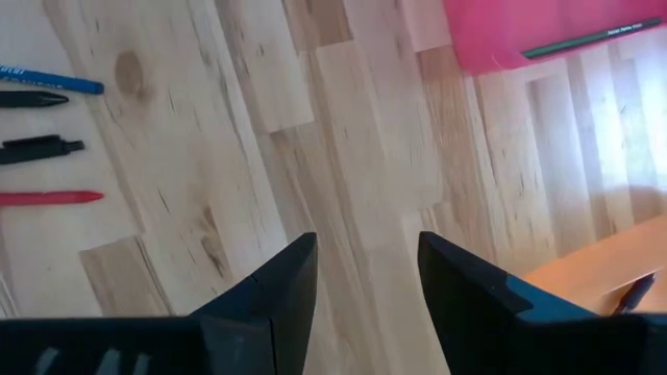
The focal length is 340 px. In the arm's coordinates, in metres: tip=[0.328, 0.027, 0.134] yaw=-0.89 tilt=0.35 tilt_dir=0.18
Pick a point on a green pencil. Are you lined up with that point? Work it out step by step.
Green pencil: pixel (628, 29)
Going straight down, the gripper lands at: (320, 203)
Gap right in the picture ≈ 0.272 m
Gap up in the picture ≈ 0.147 m
Picture right, in the arm's axes = (cos(yaw), sin(yaw)) = (cos(-0.89), sin(-0.89)) = (0.629, -0.777)
Picture up, in the arm's axes = (-sin(yaw), cos(yaw)) = (0.777, 0.629)
Move = gap right × picture right + gap up × picture up = 0.272 × (0.629, -0.777) + 0.147 × (0.777, 0.629) = (0.285, -0.119) m
Goal = tip + move = (0.328, 0.027) + (0.285, -0.119) = (0.613, -0.092) m
Length of the move = √(0.285² + (-0.119)²) = 0.309 m
Lined up (within 0.02 m)? 0.309 ≥ 0.02, so no
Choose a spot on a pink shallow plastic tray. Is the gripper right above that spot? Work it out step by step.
Pink shallow plastic tray: pixel (498, 27)
Going straight down, the gripper lands at: (320, 203)
Gap right in the picture ≈ 0.145 m
Gap up in the picture ≈ 0.139 m
Picture right, in the arm's axes = (cos(yaw), sin(yaw)) = (cos(-0.89), sin(-0.89)) = (0.629, -0.777)
Picture up, in the arm's axes = (-sin(yaw), cos(yaw)) = (0.777, 0.629)
Move = gap right × picture right + gap up × picture up = 0.145 × (0.629, -0.777) + 0.139 × (0.777, 0.629) = (0.199, -0.025) m
Goal = tip + move = (0.328, 0.027) + (0.199, -0.025) = (0.527, 0.002) m
Length of the move = √(0.199² + (-0.025)²) = 0.201 m
Lined up (within 0.02 m)? 0.201 ≥ 0.02, so no
